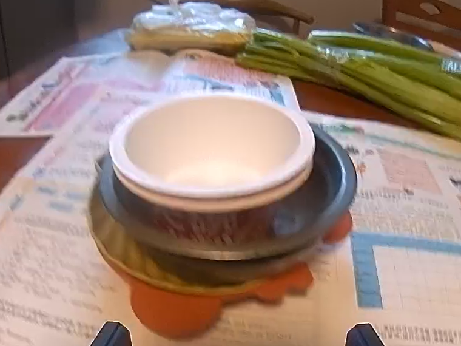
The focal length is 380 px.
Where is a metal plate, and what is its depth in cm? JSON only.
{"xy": [304, 215], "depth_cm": 18.6}
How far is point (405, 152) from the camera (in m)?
0.378
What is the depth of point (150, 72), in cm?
46.9
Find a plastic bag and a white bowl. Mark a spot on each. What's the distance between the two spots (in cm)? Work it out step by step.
Plastic bag: at (176, 26), depth ≈ 52.6 cm
White bowl: at (203, 147), depth ≈ 23.5 cm
Gap across the image ≈ 28.1 cm
Depth gap = 52.6 − 23.5 = 29.1 cm
Straight-line distance = √(gap across the image² + depth gap²) = √(28.1² + 29.1²) = 40.5 cm
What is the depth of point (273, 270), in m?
0.196
